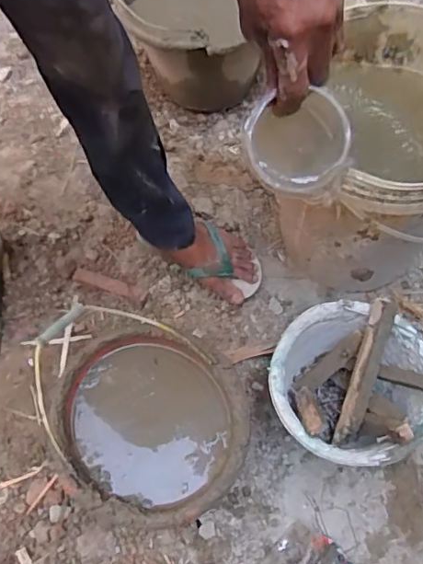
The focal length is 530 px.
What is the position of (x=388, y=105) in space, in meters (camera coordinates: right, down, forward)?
(0.290, -0.285, 0.887)

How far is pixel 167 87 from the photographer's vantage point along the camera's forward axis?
47.20 inches

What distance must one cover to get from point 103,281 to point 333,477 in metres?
0.561

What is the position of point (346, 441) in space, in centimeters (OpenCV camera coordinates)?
(22.8, 26.9, 87.1)

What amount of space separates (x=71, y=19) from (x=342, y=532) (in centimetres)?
80.8

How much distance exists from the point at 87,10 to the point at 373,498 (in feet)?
2.657

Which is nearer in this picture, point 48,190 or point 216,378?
point 216,378

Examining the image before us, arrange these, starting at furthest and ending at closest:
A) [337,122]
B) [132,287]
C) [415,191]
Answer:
[132,287], [415,191], [337,122]

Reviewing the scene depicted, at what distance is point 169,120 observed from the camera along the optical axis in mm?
1205

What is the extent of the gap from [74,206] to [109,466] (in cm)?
57.6

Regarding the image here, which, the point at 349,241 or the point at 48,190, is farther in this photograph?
the point at 48,190

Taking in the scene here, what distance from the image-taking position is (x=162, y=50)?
1036 millimetres

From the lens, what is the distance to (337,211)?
0.776 meters

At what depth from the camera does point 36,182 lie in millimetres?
1157

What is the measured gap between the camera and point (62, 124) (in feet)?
3.936

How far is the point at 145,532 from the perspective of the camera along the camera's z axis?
0.885 m

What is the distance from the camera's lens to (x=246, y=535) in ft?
2.845

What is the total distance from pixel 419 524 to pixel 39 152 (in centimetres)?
103.7

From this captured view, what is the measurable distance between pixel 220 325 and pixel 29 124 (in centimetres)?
61.1

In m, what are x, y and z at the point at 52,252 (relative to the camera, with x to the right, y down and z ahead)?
(-0.317, -0.056, 1.092)

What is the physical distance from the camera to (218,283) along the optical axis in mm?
1027

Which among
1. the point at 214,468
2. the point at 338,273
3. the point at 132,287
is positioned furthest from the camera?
the point at 132,287

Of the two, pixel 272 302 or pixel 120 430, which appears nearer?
pixel 120 430
